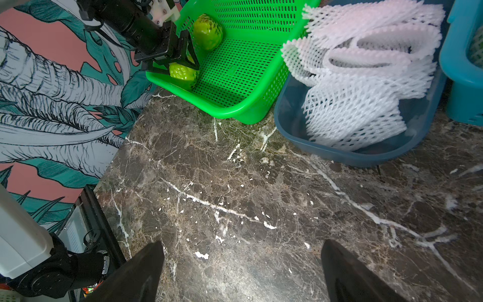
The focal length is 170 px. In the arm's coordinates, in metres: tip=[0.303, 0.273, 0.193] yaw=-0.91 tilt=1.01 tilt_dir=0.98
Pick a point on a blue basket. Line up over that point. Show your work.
Blue basket: pixel (418, 109)
Going straight down, the gripper lands at: (296, 249)
Offset right in the picture ~ 0.159 m
Offset up in the picture ~ 0.127 m
Picture right, in the arm's axes = (cos(yaw), sin(yaw)) = (cos(-0.91), sin(-0.91)) = (0.614, -0.790)
Picture up, in the arm's axes = (-sin(yaw), cos(yaw)) = (0.790, 0.614)
Move = offset right * picture right + offset up * picture up = 0.159 * (0.614, -0.790) + 0.127 * (0.790, 0.614) = (0.198, -0.048) m
Goal = tip + move = (0.303, 0.273) + (0.198, -0.048) = (0.501, 0.225) m
Length of the move = sqrt(0.198**2 + (-0.048)**2) = 0.204 m
Lined up to begin with (within 0.02 m)? 0.204 >= 0.02, so no
